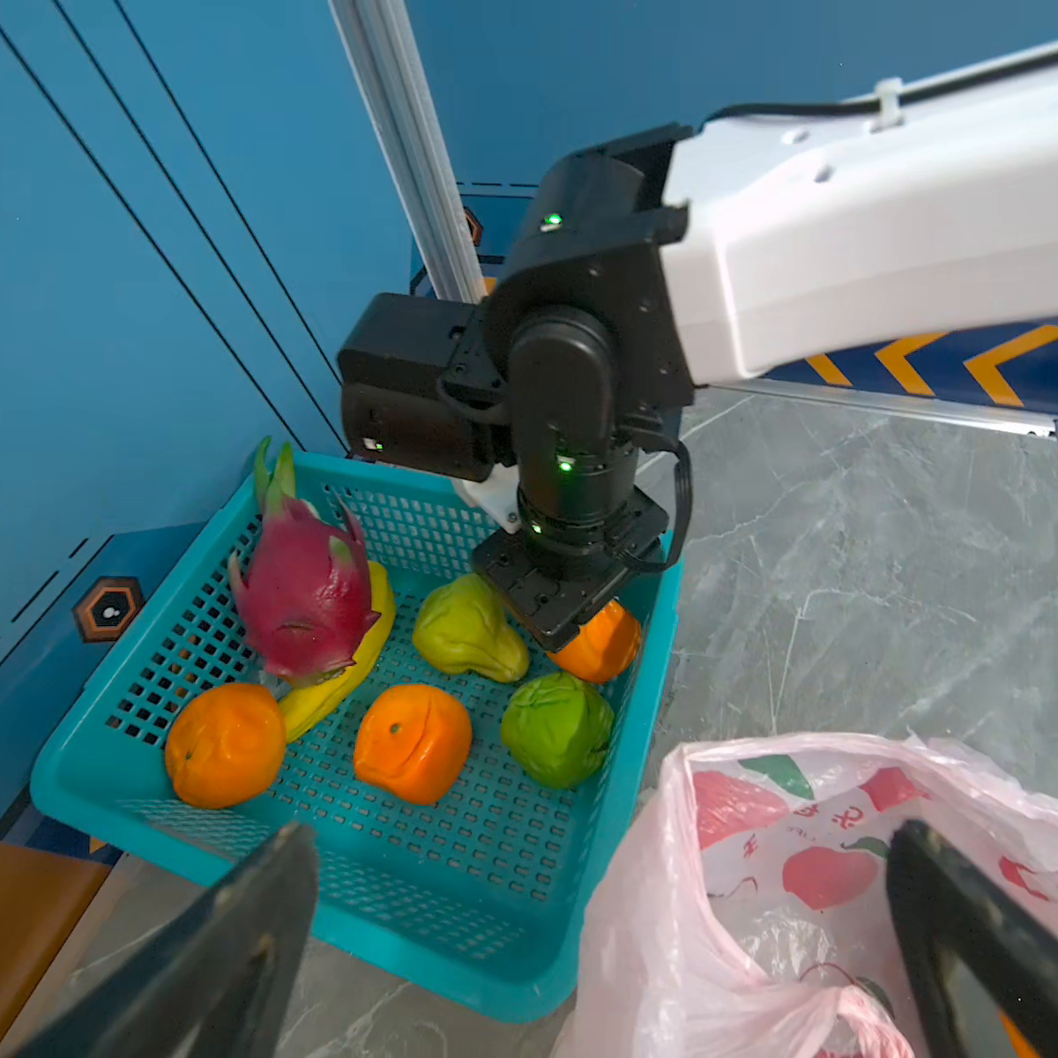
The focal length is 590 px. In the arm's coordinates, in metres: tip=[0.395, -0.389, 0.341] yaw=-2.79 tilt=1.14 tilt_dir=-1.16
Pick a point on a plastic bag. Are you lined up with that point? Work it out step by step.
Plastic bag: pixel (714, 942)
Going straight down, the gripper lands at: (645, 934)
Offset right in the picture ≈ 0.020 m
Offset up in the picture ≈ 0.000 m
Picture right, in the arm's axes = (cos(yaw), sin(yaw)) = (cos(-2.79), sin(-2.79)) = (-0.939, -0.344)
Picture up, in the arm's axes = (-sin(yaw), cos(yaw)) = (0.344, -0.939)
Move = offset right · picture right + offset up · picture up = 0.020 · (-0.939, -0.344) + 0.000 · (0.344, -0.939) = (-0.019, -0.007) m
Goal = tip + move = (0.395, -0.389) + (-0.019, -0.007) = (0.376, -0.396) m
Length of the move = √((-0.019)² + (-0.007)²) = 0.02025 m
Lined up (within 0.02 m)? 0.02025 ≥ 0.02, so no
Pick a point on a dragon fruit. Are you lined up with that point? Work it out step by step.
Dragon fruit: pixel (302, 597)
Going straight down, the gripper lands at: (645, 934)
Offset right in the picture ≈ -0.226 m
Offset up in the picture ≈ 0.192 m
Picture right, in the arm's axes = (cos(yaw), sin(yaw)) = (cos(-2.79), sin(-2.79)) = (-0.939, -0.344)
Picture up, in the arm's axes = (-sin(yaw), cos(yaw)) = (0.344, -0.939)
Move = offset right · picture right + offset up · picture up = -0.226 · (-0.939, -0.344) + 0.192 · (0.344, -0.939) = (0.278, -0.103) m
Goal = tip + move = (0.395, -0.389) + (0.278, -0.103) = (0.673, -0.492) m
Length of the move = √(0.278² + (-0.103)²) = 0.296 m
Lined up (within 0.02 m)? 0.296 ≥ 0.02, so no
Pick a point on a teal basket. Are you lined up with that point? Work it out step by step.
Teal basket: pixel (456, 887)
Going straight down, the gripper lands at: (645, 934)
Offset right in the picture ≈ -0.135 m
Offset up in the picture ≈ 0.046 m
Picture right, in the arm's axes = (cos(yaw), sin(yaw)) = (cos(-2.79), sin(-2.79)) = (-0.939, -0.344)
Picture up, in the arm's axes = (-sin(yaw), cos(yaw)) = (0.344, -0.939)
Move = offset right · picture right + offset up · picture up = -0.135 · (-0.939, -0.344) + 0.046 · (0.344, -0.939) = (0.143, 0.003) m
Goal = tip + move = (0.395, -0.389) + (0.143, 0.003) = (0.538, -0.386) m
Length of the move = √(0.143² + 0.003²) = 0.143 m
Lined up (within 0.02 m)? 0.143 ≥ 0.02, so no
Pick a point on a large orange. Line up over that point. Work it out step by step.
Large orange: pixel (227, 743)
Going straight down, the gripper lands at: (645, 934)
Offset right in the picture ≈ -0.280 m
Offset up in the picture ≈ 0.120 m
Picture right, in the arm's axes = (cos(yaw), sin(yaw)) = (cos(-2.79), sin(-2.79)) = (-0.939, -0.344)
Picture up, in the arm's axes = (-sin(yaw), cos(yaw)) = (0.344, -0.939)
Move = offset right · picture right + offset up · picture up = -0.280 · (-0.939, -0.344) + 0.120 · (0.344, -0.939) = (0.304, -0.016) m
Goal = tip + move = (0.395, -0.389) + (0.304, -0.016) = (0.699, -0.405) m
Length of the move = √(0.304² + (-0.016)²) = 0.304 m
Lined up already (within 0.02 m)? 0.304 ≥ 0.02, so no
